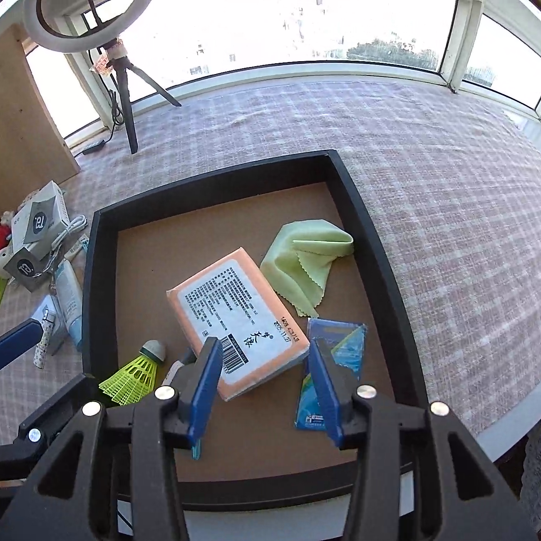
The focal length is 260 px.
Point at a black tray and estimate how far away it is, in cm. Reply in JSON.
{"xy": [368, 233], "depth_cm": 22.8}
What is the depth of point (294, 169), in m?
0.285
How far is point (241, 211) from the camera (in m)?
0.304
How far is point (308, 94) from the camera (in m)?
0.402
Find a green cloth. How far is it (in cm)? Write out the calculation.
Position in the image: (306, 262)
Edge pixels: (271, 244), (328, 276)
Size in pixels = √((328 − 271)² + (276 − 244)²) = 65 px
Actual size ≈ 6.7 cm
Depth = focal length × actual size / size in pixels = 260 × 6.7 / 65 = 26.8 cm
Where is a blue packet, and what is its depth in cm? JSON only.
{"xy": [350, 344], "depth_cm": 22.8}
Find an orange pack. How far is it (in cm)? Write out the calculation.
Position in the image: (231, 316)
Edge pixels: (193, 350), (279, 298)
Size in pixels = √((279 − 193)² + (350 − 298)²) = 100 px
Actual size ≈ 8.3 cm
Depth = focal length × actual size / size in pixels = 260 × 8.3 / 100 = 21.6 cm
